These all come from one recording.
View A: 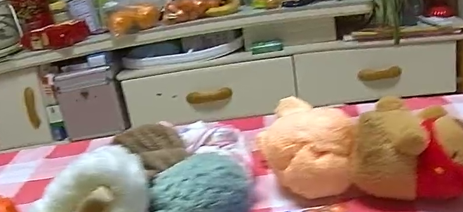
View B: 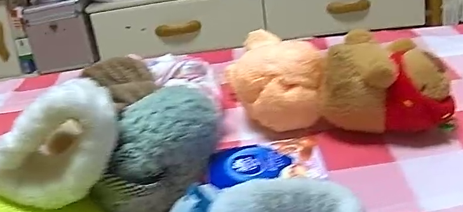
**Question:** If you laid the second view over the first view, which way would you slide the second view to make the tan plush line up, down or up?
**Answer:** Down.

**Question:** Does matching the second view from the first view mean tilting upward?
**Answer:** No.

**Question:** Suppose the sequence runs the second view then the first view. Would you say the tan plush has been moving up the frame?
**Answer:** No.

